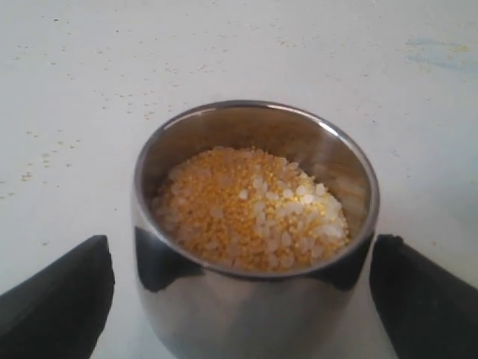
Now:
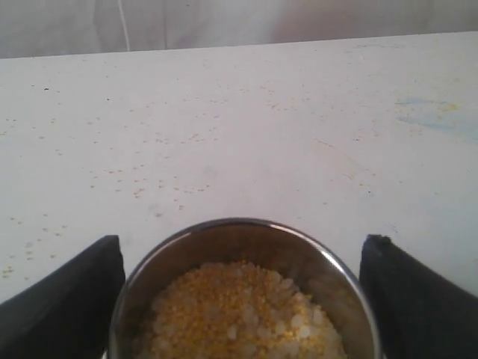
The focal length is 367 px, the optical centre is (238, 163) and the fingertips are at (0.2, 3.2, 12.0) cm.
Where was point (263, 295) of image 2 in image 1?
[271, 171]
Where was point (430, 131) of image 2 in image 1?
[438, 69]
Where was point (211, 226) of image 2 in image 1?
[220, 107]
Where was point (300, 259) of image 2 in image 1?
[306, 148]
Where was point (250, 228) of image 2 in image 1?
[255, 112]
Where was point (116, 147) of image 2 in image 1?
[126, 74]
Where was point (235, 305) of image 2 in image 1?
[246, 176]
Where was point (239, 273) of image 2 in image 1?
[249, 155]
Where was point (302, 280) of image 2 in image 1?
[307, 166]
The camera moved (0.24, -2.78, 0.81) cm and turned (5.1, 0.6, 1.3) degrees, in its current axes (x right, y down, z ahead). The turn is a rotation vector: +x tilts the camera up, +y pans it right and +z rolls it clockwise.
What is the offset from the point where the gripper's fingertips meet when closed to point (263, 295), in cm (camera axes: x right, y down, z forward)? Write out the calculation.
Match in image 1: (271, 171)
Lens distortion: small
Corrected for the turn = (271, 171) rotated by (-5.1, -0.6, -1.3) degrees = (268, 203)
Shift in y = 203 − 295 = -92 px
Pixels from centre = 203 − 163 = 40 px
Depth = (focal length × move down − pixels from centre × move ahead) / shift = (367 × (-2.78) − 40 × 0.81) / (-92) = (-1020.26 − 32.4) / (-92) = -1052.66 / (-92) = 11.4 cm
Right of the camera = (x − centre x) × depth / focal length = (263 − 238) × 11.4 / 367 = 0.8 cm
Down from the camera = (y − centre y) × depth / focal length = (295 − 163) × 11.4 / 367 = 4.1 cm
Offset = (right, down, depth) − fingertips = (0.8, 4.1, 11.4) − (0.2, 3.2, 12.0) = (0.6, 0.9, -0.6) cm
If I closed now, would that point be between the fingertips? yes
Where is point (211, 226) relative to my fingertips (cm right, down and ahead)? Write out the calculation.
Match in image 1: (220, 107)
Lens distortion: small
Corrected for the turn = (220, 107) rotated by (-5.1, -0.6, -1.3) degrees = (215, 141)
Shift in y = 141 − 226 = -85 px
Pixels from centre = 141 − 163 = -22 px
Depth = (focal length × move down − pixels from centre × move ahead) / shift = (367 × (-2.78) − (-22) × 0.81) / (-85) = (-1020.26 − (-17.82)) / (-85) = -1002.44 / (-85) = 11.8 cm
Right of the camera = (x − centre x) × depth / focal length = (211 − 238) × 11.8 / 367 = -0.9 cm
Down from the camera = (y − centre y) × depth / focal length = (226 − 163) × 11.8 / 367 = 2.0 cm
Offset = (right, down, depth) − fingertips = (-0.9, 2.0, 11.8) − (0.2, 3.2, 12.0) = (-1.1, -1.2, -0.2) cm
If I closed now, would that point be between the fingertips? maybe
